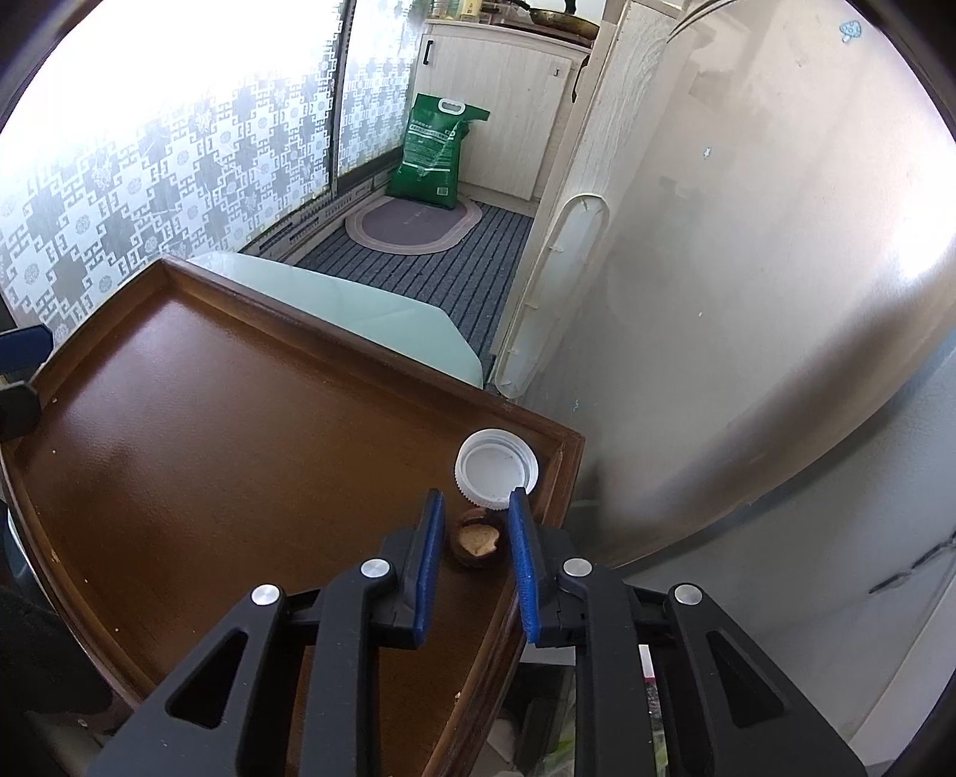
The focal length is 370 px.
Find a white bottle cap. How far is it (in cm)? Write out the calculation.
Location: (497, 470)
Edges: (460, 491), (528, 444)
Size in the image = sqrt((528 - 460)^2 + (491 - 444)^2) = 83 px
Actual size ≈ 3.0 cm
Depth = focal length * actual size / size in the image = 370 * 3.0 / 83 = 13.4 cm
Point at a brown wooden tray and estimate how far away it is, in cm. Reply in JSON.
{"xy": [209, 418], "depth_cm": 12.6}
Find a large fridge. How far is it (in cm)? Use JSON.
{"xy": [746, 298], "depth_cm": 7.8}
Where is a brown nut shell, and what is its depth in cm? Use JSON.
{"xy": [478, 541], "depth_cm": 11.9}
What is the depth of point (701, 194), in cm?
11.5
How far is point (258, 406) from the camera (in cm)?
13.5
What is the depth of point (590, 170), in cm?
38.0
